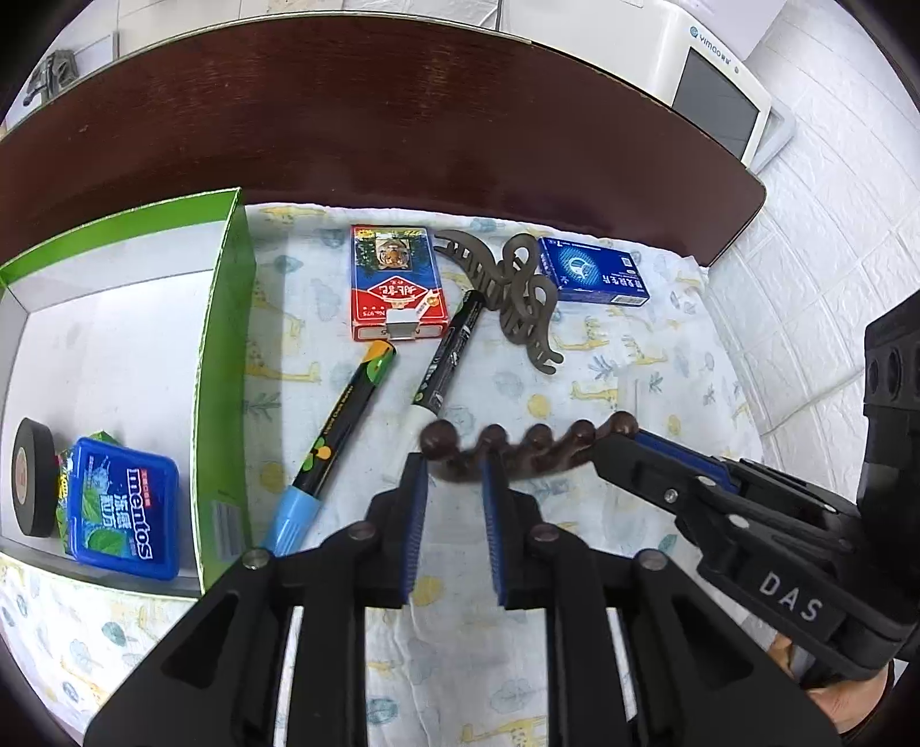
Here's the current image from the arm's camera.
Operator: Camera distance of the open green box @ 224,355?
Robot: 138 mm
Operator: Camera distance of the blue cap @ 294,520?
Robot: 143 mm
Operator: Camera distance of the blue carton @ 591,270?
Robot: 272 mm
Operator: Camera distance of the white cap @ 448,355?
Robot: 200 mm
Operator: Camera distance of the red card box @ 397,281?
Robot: 210 mm
